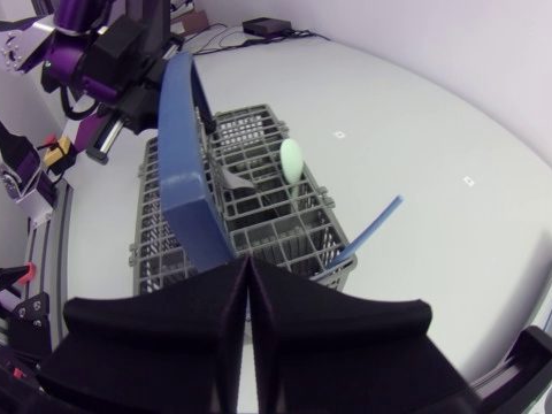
Is the pale green spoon at (290, 155) at a shallower depth than pixel (415, 385)? Answer in JSON. -> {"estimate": false}
Depth ordering question: pixel (362, 224) in front of pixel (244, 154) relative to the camera? Answer in JSON. -> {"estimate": false}
what is distance of pixel (372, 9) to the camera
[cm] Answer in JSON. -> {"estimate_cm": 56.3}
From this vantage point, how far off is pixel (201, 45) in cm? Answer in JSON. -> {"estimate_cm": 97.7}
Pick the nearer of pixel (370, 298) and pixel (154, 77). Answer in JSON. -> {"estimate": "pixel (154, 77)"}
